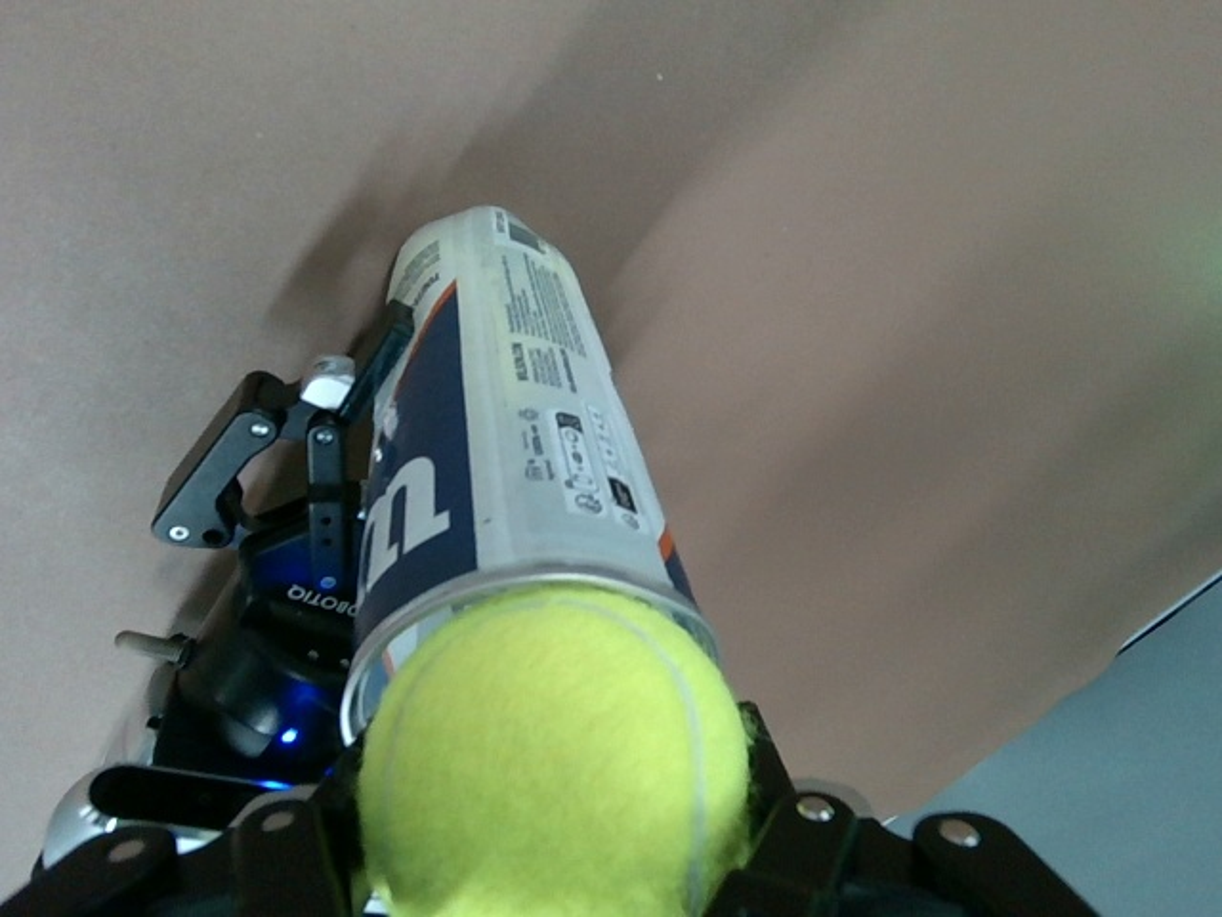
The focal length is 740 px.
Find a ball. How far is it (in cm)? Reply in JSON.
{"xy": [554, 772], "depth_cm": 11.0}
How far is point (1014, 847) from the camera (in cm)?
10.0
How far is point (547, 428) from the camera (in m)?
0.17
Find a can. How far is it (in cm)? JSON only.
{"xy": [510, 482], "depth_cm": 15.5}
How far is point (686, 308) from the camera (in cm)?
33.9
